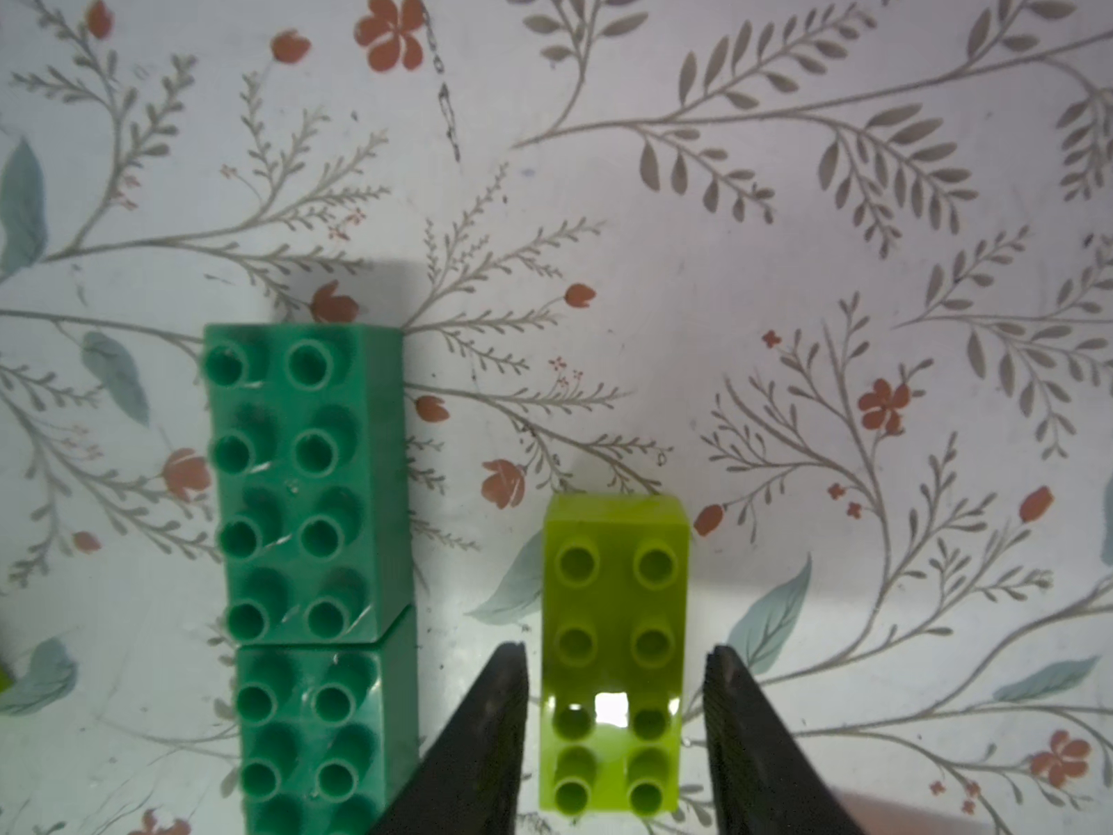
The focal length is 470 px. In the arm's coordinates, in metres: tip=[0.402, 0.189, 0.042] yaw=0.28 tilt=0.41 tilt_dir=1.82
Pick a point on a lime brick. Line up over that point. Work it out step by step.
Lime brick: at (611, 572)
Where the gripper would land: (618, 672)
Gap right in the image ≈ -0.001 m
Gap up in the image ≈ 0.020 m
Image right, in the arm's axes = (cos(yaw), sin(yaw)) = (cos(0.28), sin(0.28)) = (0.961, 0.276)
Image up, in the arm's axes = (-sin(yaw), cos(yaw)) = (-0.276, 0.961)
Move = gap right * image right + gap up * image up = -0.001 * (0.961, 0.276) + 0.020 * (-0.276, 0.961) = (-0.006, 0.019) m
New position = tip + move = (0.402, 0.189) + (-0.006, 0.019) = (0.396, 0.208) m
Length of the move = sqrt((-0.006)^2 + 0.019^2) = 0.01992 m
Lined up already (within 0.02 m)? 0.01992 < 0.02, so yes
